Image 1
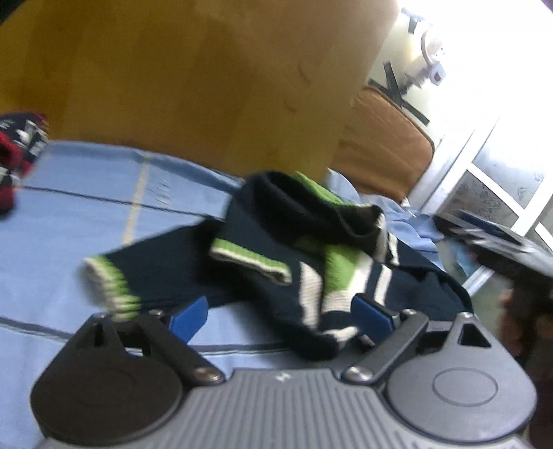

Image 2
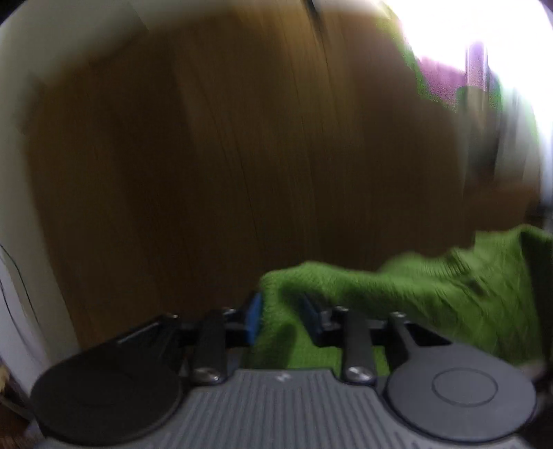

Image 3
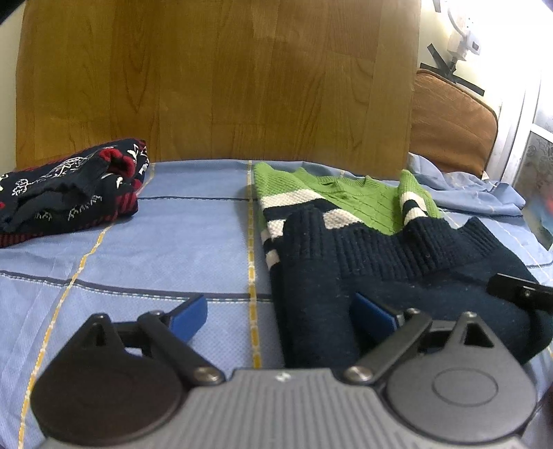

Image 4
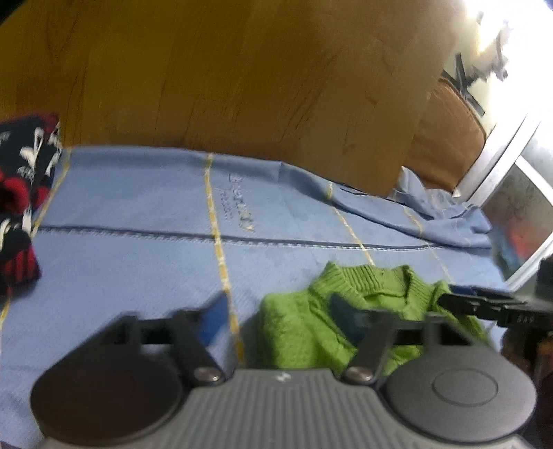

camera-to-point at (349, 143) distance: 0.32 metres
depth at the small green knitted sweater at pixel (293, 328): 0.12 metres
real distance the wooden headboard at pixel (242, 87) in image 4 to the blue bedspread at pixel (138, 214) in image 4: 0.16 metres
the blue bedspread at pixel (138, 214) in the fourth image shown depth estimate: 0.17 metres
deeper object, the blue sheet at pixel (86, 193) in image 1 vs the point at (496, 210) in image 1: The point at (496, 210) in image 1
